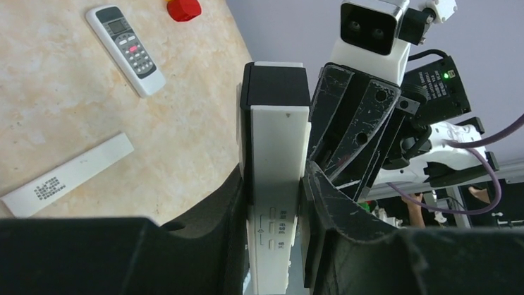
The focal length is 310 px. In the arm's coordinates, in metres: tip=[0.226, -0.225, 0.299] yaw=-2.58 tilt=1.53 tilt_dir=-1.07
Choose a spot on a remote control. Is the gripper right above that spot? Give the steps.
Remote control: pixel (126, 49)
Where the gripper would land: (8, 247)
Gap right in the picture ≈ 0.012 m
Gap up in the picture ≈ 0.268 m
Picture right, in the arm's axes = (cos(yaw), sin(yaw)) = (cos(-2.58), sin(-2.58)) = (-0.846, -0.533)
Picture up, in the arm's axes = (-sin(yaw), cos(yaw)) = (0.533, -0.846)
Move = gap right * picture right + gap up * picture up = 0.012 * (-0.846, -0.533) + 0.268 * (0.533, -0.846) = (0.133, -0.233) m
Target = tip + move = (0.226, -0.225) + (0.133, -0.233) = (0.359, -0.458) m
Length of the move = sqrt(0.133^2 + (-0.233)^2) = 0.268 m
Lined up (within 0.02 m)? 0.268 >= 0.02, so no
